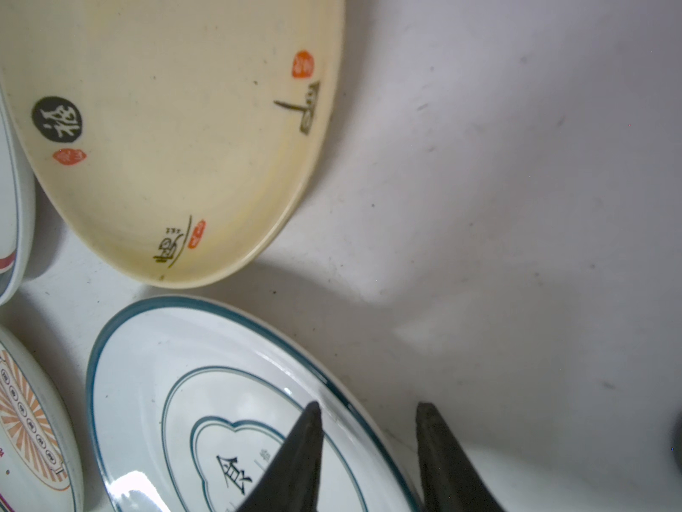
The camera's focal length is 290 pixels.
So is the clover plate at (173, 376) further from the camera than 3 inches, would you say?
Yes
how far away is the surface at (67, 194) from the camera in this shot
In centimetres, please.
That's 12.8 centimetres.
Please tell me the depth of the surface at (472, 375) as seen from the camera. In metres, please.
Maybe 0.085 metres.
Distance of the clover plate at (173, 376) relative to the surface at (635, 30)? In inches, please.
About 7.3 inches.
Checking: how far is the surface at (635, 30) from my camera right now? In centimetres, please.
It's 5.5 centimetres away.
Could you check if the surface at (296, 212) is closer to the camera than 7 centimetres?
No
